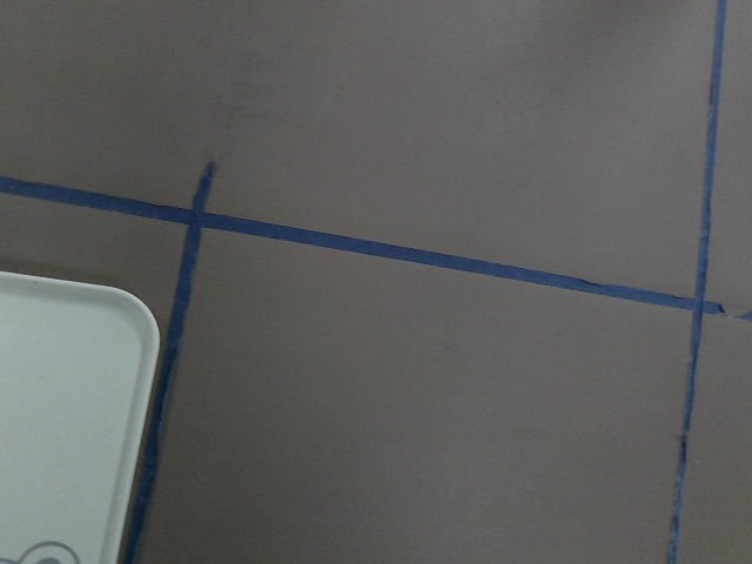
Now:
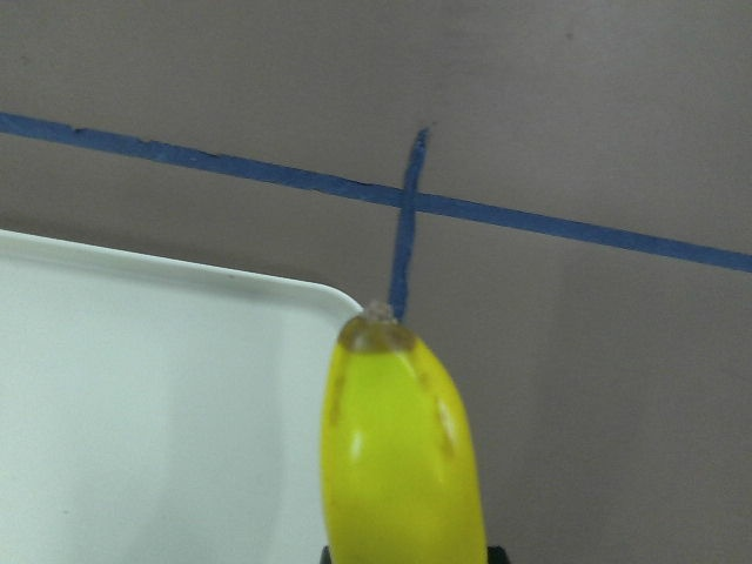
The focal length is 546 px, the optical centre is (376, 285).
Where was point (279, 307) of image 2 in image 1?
[78, 304]
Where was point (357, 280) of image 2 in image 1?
[149, 282]
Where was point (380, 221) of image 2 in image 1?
[170, 235]
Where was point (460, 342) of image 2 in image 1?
[234, 333]
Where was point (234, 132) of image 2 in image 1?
[44, 159]
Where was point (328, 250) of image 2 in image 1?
[124, 258]
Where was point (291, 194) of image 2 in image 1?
[94, 212]
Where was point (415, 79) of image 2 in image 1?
[205, 119]
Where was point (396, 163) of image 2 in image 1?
[186, 189]
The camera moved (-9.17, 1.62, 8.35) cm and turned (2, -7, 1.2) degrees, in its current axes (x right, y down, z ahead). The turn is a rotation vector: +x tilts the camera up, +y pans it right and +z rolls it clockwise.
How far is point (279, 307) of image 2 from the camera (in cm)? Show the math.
Same point in image 1: (78, 304)
Lens distortion: small
With the camera's turn undone = (78, 304) rotated by (-2, 7, -1.2) degrees = (160, 327)
Shift in x = 160 - 279 = -119 px
Pixels from centre = 160 - 376 = -216 px
Depth = (focal length * move right - pixels from centre * move ahead) / shift = (546 * (-9.17) - (-216) * 8.35) / (-119) = (-5006.82 - (-1803.6)) / (-119) = -3203.22 / (-119) = 26.9 cm
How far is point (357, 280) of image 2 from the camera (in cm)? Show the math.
Same point in image 1: (149, 282)
Lens distortion: small
With the camera's turn undone = (149, 282) rotated by (-2, 7, -1.2) degrees = (224, 305)
Shift in x = 224 - 357 = -133 px
Pixels from centre = 224 - 376 = -152 px
Depth = (focal length * move right - pixels from centre * move ahead) / shift = (546 * (-9.17) - (-152) * 8.35) / (-133) = (-5006.82 - (-1269.2)) / (-133) = -3737.62 / (-133) = 28.1 cm
